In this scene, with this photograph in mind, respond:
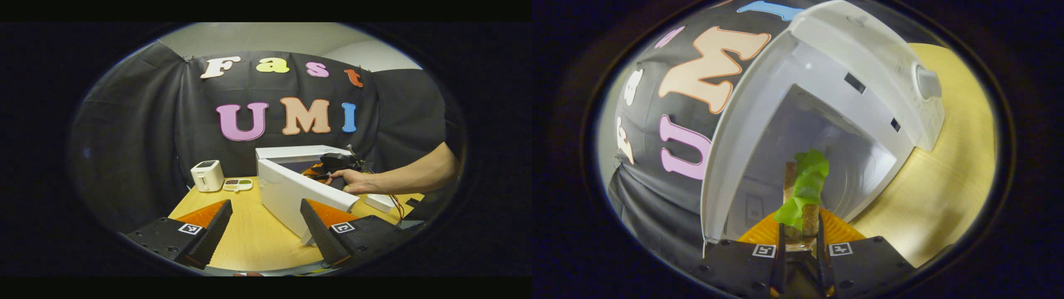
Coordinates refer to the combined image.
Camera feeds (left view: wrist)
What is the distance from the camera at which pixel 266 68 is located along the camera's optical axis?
693mm

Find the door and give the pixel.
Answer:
(299, 195)

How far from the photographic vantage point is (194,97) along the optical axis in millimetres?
678

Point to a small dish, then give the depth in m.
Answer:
[237, 184], 0.685 m

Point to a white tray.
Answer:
[380, 202]

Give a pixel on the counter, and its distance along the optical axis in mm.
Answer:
(245, 232), 317 mm

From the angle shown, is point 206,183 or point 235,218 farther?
point 206,183

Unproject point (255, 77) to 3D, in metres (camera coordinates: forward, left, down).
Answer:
(0.699, 0.063, -0.520)

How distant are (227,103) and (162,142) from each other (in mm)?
480

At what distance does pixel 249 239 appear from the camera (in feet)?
0.94

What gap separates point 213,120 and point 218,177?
1.261 ft

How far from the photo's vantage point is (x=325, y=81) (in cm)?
74.9

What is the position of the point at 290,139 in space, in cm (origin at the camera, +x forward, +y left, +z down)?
(80.2, -15.2, -9.3)

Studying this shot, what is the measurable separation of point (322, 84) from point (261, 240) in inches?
40.02

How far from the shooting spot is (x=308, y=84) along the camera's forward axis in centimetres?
74.2

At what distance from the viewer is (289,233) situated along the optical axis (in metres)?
0.31

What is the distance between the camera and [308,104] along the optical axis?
2.534ft

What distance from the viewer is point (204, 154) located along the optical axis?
766 millimetres

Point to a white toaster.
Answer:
[206, 175]

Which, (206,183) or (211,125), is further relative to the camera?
(211,125)

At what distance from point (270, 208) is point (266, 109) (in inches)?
23.75
